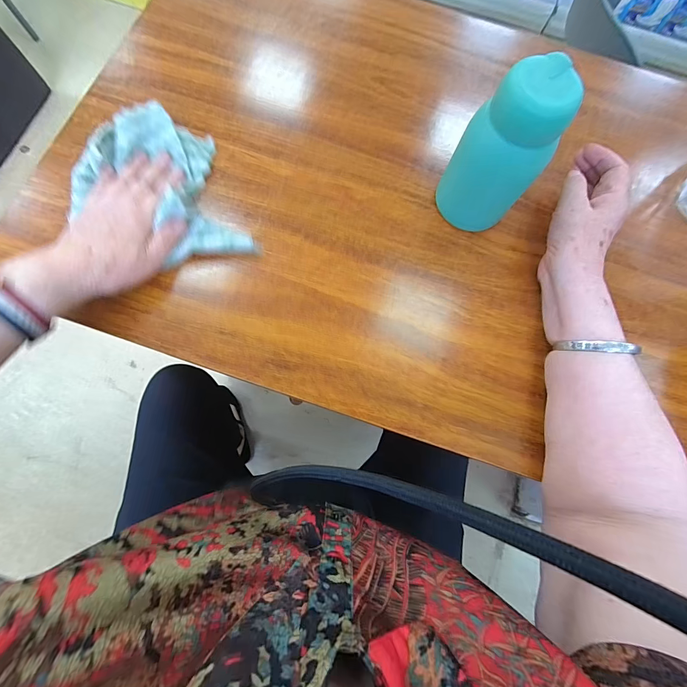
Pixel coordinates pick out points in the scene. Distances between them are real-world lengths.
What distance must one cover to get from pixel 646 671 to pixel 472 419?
0.173 metres

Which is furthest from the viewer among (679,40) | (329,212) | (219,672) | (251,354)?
(679,40)

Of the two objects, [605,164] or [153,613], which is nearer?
[153,613]

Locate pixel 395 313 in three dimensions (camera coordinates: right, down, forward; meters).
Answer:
(0.052, -0.029, 0.327)

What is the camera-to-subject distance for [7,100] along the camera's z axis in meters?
1.062

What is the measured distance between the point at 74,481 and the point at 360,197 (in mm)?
1110

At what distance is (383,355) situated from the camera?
0.316m

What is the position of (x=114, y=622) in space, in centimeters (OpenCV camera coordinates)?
(-11.9, 14.4, 17.0)

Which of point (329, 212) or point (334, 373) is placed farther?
point (329, 212)

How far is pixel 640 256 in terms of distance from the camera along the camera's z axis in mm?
363

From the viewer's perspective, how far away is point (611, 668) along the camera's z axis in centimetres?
17.8

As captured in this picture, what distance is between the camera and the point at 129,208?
0.301 metres

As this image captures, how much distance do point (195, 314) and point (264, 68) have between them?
1.005 feet

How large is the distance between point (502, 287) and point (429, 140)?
19.1 centimetres

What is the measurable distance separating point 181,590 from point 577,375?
0.327 m

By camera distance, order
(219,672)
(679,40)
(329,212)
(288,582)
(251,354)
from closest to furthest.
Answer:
(219,672), (288,582), (251,354), (329,212), (679,40)

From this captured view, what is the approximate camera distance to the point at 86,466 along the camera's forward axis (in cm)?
94.0

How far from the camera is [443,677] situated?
179mm

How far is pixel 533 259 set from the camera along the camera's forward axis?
348 mm

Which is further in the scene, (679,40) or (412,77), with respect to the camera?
(679,40)

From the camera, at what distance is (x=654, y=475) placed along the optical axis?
0.241m

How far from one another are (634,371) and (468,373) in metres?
0.125

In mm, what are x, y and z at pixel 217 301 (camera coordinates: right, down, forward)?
(-122, -41, 318)
